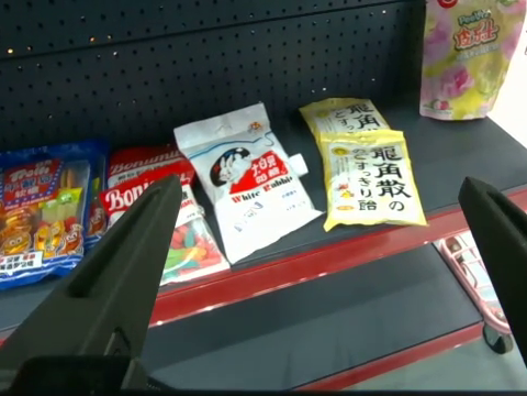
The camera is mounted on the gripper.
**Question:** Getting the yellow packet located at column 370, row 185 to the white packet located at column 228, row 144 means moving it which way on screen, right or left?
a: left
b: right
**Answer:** a

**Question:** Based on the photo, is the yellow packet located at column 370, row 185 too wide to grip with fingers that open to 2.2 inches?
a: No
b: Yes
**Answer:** b

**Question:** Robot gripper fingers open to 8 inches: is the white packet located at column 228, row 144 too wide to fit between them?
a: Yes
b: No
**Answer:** b

